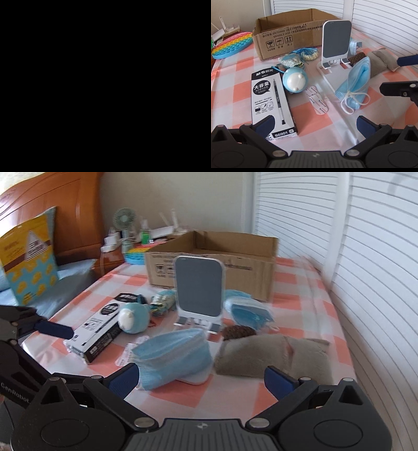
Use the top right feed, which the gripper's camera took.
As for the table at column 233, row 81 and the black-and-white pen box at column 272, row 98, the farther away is the table.
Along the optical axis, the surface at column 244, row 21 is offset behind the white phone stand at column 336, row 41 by 0.602 m.
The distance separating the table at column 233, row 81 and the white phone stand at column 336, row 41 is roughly 0.259 m.
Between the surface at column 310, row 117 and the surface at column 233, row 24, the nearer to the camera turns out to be the surface at column 310, row 117.
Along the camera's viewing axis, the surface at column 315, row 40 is 0.339 m out.
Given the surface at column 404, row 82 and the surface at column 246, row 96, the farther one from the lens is the surface at column 246, row 96.
